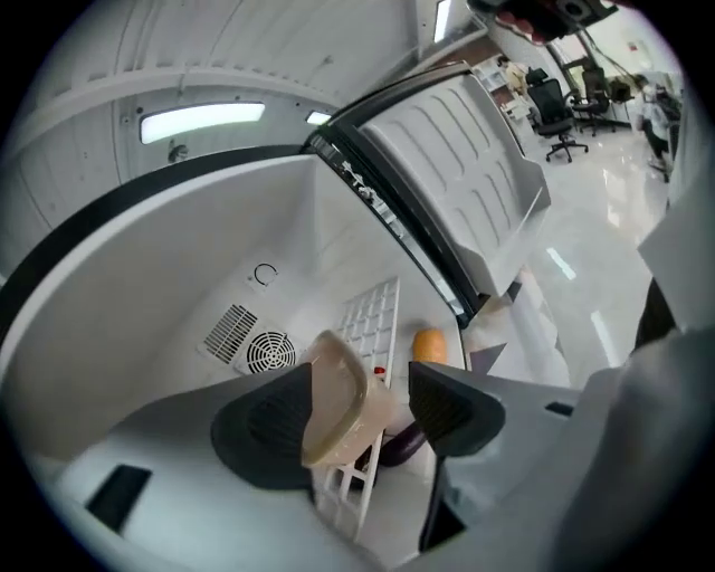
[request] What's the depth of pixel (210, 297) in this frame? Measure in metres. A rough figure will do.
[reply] 0.21 metres.
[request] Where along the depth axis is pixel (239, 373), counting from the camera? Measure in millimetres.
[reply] 196 millimetres.
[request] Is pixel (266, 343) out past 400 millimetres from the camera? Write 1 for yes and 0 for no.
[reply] 0
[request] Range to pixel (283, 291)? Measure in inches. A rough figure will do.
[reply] 12 inches.
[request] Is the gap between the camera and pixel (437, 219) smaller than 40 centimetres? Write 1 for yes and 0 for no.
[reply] 1
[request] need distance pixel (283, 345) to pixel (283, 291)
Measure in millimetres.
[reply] 104 millimetres.
